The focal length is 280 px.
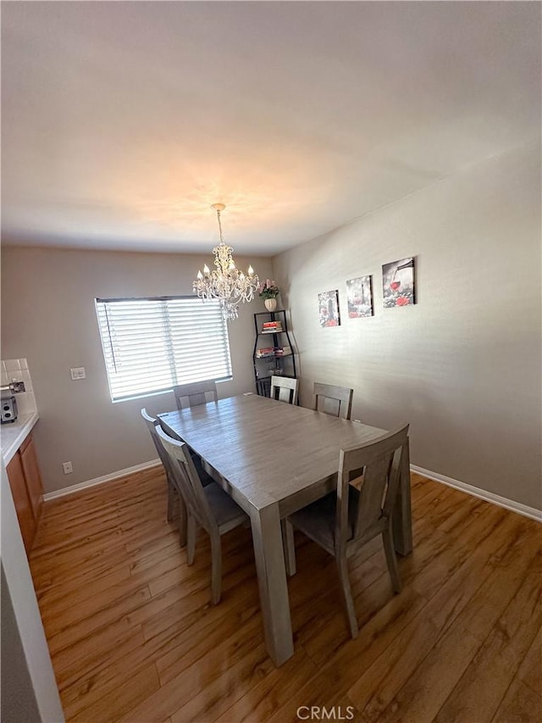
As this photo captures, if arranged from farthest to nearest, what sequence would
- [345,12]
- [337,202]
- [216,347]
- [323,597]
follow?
[216,347]
[337,202]
[323,597]
[345,12]

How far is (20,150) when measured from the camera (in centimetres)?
136

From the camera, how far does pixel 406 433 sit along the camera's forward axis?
4.53ft

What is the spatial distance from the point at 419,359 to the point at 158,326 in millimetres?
2834

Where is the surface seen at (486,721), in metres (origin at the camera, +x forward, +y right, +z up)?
(1.03, 0.78, -1.31)

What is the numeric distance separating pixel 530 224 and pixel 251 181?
1.81m

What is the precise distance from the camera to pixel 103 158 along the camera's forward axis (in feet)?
4.91

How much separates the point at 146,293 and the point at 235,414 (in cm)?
186

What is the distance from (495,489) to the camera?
7.07 feet

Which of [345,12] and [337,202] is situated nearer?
[345,12]

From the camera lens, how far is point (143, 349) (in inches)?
131

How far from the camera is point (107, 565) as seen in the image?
1.92 m

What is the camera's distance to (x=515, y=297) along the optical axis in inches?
75.2

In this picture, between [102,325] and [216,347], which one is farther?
[216,347]

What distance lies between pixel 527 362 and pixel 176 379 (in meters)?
3.35

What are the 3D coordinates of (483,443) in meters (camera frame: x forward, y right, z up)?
(2.20, 1.65, -0.64)

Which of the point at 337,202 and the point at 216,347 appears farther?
the point at 216,347

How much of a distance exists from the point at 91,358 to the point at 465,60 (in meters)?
3.46

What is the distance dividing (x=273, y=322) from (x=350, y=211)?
1.65m

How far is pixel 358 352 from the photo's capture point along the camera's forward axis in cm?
305

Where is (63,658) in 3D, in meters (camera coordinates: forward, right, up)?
(1.37, -1.01, -1.43)

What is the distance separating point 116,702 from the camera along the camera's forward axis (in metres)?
1.18

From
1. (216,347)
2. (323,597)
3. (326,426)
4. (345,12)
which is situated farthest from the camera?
(216,347)
